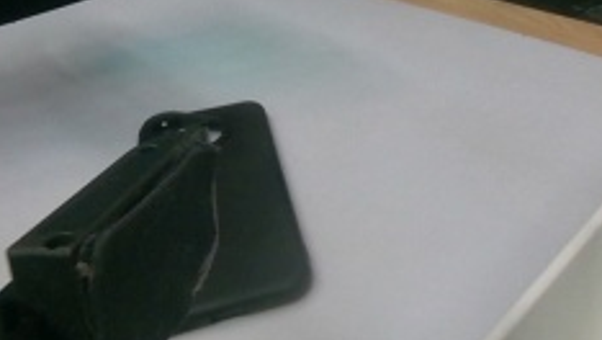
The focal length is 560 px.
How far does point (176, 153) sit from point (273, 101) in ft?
0.994

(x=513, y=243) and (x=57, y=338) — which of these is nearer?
(x=57, y=338)

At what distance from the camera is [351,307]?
0.242m

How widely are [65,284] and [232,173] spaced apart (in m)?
0.247

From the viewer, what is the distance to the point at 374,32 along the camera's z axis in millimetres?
458

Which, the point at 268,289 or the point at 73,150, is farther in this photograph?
the point at 73,150

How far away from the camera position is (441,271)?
0.249 metres

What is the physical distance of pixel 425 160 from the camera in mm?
312

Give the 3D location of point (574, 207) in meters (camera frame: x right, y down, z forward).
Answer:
(0.138, 0.019, 0.266)

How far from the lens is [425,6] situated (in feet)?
1.753

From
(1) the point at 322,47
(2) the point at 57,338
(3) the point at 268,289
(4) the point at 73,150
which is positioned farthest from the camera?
(1) the point at 322,47

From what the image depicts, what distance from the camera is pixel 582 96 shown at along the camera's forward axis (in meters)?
0.341

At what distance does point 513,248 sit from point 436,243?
0.036m

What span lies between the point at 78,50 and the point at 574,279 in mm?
460

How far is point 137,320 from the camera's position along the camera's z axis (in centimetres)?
7.7

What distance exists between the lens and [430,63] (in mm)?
402

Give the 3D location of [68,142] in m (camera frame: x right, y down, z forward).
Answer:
(-0.144, -0.018, 0.379)

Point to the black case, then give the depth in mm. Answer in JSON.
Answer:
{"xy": [245, 194], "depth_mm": 297}
